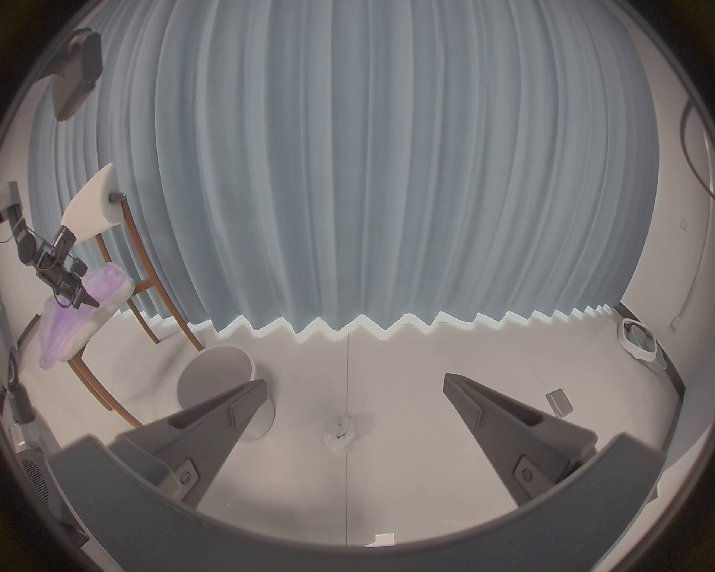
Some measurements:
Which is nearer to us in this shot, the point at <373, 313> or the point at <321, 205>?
The point at <321, 205>.
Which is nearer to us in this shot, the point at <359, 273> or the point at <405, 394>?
The point at <405, 394>.
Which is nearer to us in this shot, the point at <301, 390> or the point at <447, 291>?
The point at <301, 390>.
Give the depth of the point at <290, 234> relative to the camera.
60.2cm.
